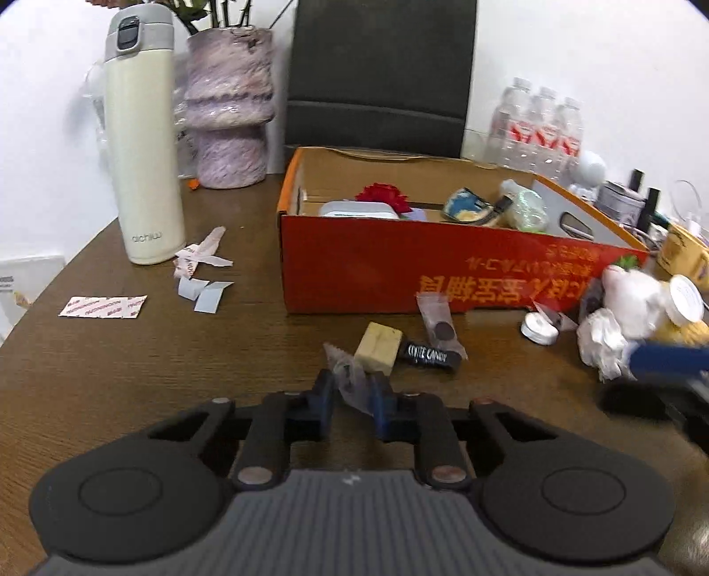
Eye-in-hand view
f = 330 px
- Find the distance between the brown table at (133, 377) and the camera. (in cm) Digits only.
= 16.1
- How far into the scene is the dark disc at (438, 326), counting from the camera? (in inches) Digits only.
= 8.0
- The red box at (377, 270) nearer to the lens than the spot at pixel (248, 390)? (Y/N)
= N
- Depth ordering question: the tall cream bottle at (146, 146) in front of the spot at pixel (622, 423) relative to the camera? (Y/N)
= N
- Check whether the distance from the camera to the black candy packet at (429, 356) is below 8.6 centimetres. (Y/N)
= N
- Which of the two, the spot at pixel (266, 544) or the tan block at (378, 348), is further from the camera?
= tan block at (378, 348)
